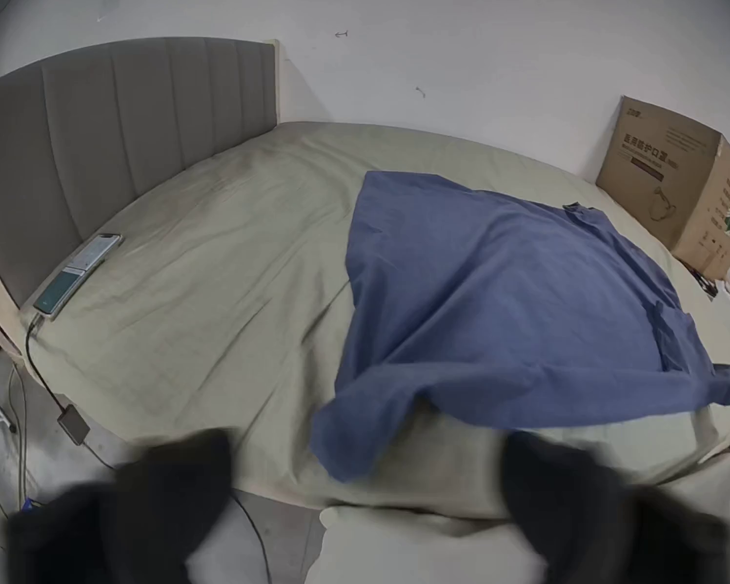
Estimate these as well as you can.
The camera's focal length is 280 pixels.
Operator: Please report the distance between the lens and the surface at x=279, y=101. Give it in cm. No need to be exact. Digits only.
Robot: 99
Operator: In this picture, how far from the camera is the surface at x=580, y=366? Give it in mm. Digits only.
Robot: 182
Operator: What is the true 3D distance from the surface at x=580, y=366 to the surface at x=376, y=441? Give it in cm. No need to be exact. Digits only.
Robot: 18
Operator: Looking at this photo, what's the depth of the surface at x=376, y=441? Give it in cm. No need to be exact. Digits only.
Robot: 13
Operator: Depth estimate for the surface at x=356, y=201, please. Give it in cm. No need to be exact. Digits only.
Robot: 40
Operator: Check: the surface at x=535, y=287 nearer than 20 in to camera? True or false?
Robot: true
